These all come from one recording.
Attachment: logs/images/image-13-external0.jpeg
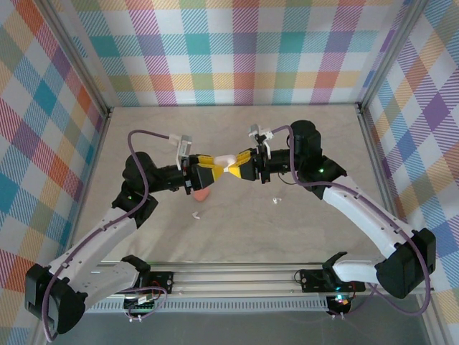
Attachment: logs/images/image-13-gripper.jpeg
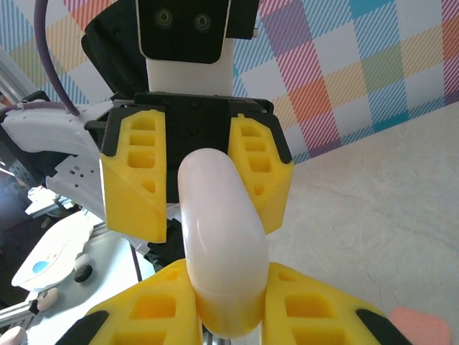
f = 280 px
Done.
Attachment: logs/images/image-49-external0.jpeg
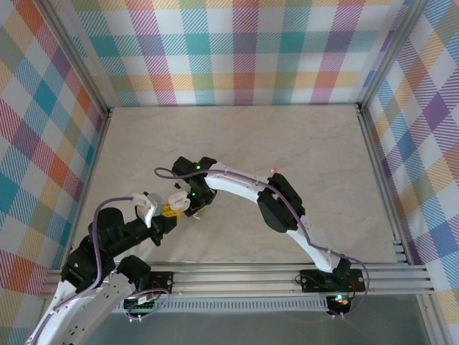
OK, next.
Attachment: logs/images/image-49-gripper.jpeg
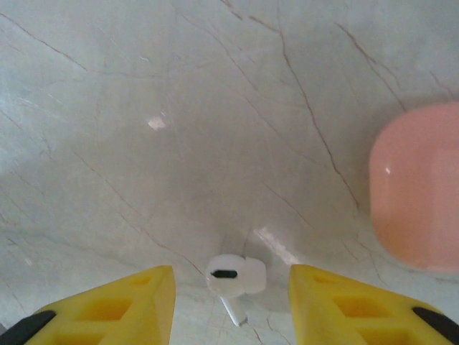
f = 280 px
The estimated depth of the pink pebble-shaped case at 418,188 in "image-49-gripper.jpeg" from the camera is 2.6 inches.
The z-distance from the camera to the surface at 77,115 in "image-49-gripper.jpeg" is 4.4 inches.
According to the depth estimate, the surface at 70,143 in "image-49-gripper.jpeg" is 4.6 inches from the camera.
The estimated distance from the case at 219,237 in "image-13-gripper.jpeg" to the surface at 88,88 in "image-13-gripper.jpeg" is 27.3 inches.
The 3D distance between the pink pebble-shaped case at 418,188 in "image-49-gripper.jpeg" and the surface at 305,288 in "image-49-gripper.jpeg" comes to 1.5 inches.
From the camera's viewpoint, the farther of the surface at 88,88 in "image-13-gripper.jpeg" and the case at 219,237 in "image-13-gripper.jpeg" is the surface at 88,88 in "image-13-gripper.jpeg".
